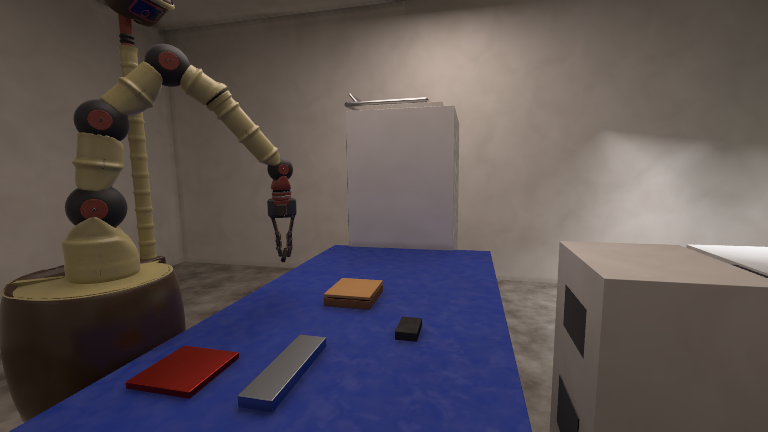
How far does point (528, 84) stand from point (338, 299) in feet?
11.377

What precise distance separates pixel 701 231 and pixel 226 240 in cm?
546.3

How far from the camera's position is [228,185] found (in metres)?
4.733

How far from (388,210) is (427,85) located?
2.458 meters

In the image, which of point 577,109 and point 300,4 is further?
point 300,4

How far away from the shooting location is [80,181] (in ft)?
2.914

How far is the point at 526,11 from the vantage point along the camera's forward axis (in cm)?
364.4

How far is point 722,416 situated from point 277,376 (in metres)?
1.244

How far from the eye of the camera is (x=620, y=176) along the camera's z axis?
3641mm

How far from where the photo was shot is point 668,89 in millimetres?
3447

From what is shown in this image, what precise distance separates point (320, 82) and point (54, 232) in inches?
122.76

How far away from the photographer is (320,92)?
14.002 feet

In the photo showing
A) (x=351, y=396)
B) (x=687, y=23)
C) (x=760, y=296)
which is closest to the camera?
(x=351, y=396)

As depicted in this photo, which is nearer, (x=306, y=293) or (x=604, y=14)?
(x=306, y=293)

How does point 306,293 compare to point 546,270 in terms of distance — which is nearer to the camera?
point 306,293

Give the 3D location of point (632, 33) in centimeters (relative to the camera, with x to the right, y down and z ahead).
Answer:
(241.1, -177.0, 345.6)

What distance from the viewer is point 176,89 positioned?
4.726 metres

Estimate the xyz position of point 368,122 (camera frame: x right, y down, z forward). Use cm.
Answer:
(-8.6, -51.9, 197.7)

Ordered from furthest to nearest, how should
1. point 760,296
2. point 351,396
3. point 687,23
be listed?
1. point 687,23
2. point 760,296
3. point 351,396

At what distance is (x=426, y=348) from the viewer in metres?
0.902

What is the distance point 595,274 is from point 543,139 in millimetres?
3005

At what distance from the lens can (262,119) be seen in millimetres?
4492

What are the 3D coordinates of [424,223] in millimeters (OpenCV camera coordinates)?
(225, 42, 1978)
